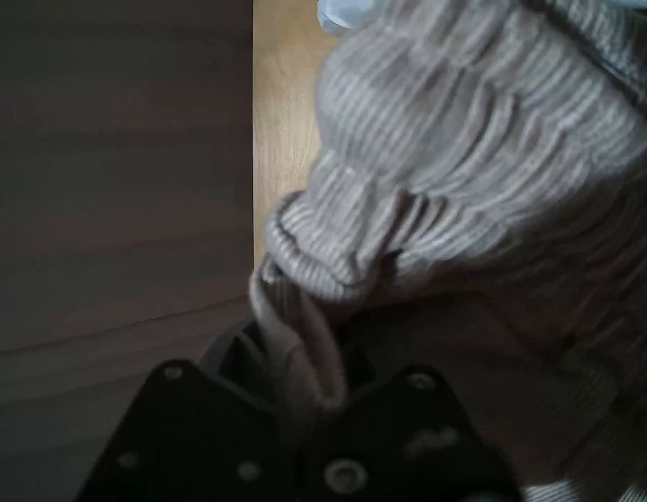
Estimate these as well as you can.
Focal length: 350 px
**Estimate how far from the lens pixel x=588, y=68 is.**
6.7 centimetres from the camera.

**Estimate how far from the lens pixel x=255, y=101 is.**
29.6 centimetres from the camera.

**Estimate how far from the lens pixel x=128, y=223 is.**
73.1 centimetres from the camera.

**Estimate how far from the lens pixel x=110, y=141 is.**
64.4 centimetres from the camera.

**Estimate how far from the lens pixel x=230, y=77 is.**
73.0 centimetres from the camera.

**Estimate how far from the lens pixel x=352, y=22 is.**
14.9 centimetres from the camera.

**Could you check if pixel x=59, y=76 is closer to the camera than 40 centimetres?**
no

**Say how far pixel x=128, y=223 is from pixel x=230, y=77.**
40.8 centimetres or so.

